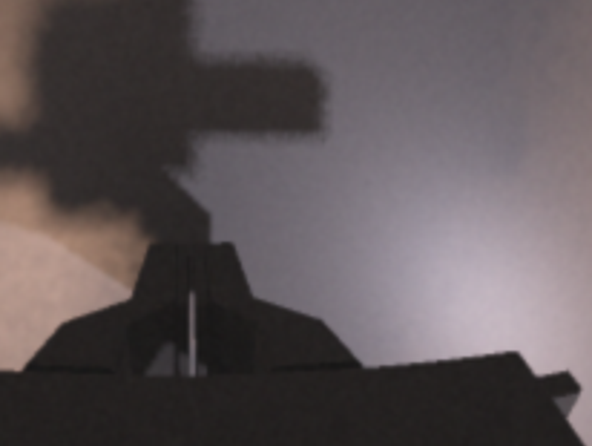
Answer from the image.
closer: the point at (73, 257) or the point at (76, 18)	The point at (76, 18)
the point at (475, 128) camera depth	11.5 centimetres
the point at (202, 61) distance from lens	9.8 centimetres
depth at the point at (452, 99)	11.1 centimetres
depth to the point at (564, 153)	12.3 centimetres
